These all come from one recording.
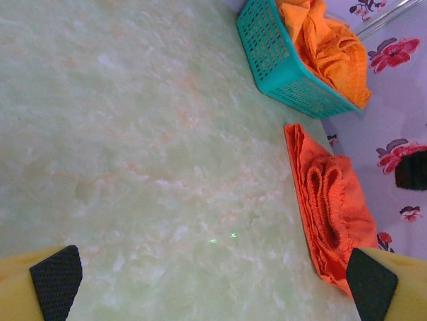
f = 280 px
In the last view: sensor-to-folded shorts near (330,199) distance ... 0.504 m.
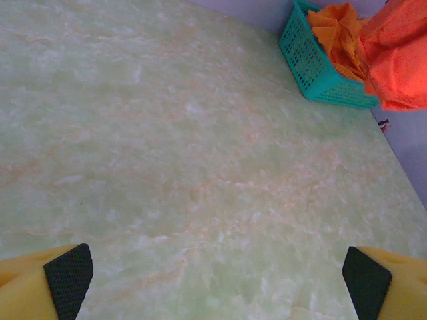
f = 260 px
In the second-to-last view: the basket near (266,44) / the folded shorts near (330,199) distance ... 0.313 m.
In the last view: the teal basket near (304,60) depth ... 0.605 m.
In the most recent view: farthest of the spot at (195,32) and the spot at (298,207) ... The spot at (195,32).
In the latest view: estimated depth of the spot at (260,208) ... 0.408 m.
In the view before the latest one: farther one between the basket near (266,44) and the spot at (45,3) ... The basket near (266,44).
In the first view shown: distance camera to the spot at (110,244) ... 0.228 m.
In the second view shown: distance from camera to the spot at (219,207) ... 0.372 m.
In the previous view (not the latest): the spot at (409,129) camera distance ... 0.685 m.
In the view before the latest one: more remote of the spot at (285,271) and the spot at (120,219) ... The spot at (285,271).
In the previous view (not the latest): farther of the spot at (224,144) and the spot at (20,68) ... The spot at (224,144).
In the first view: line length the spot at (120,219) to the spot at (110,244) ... 0.022 m.
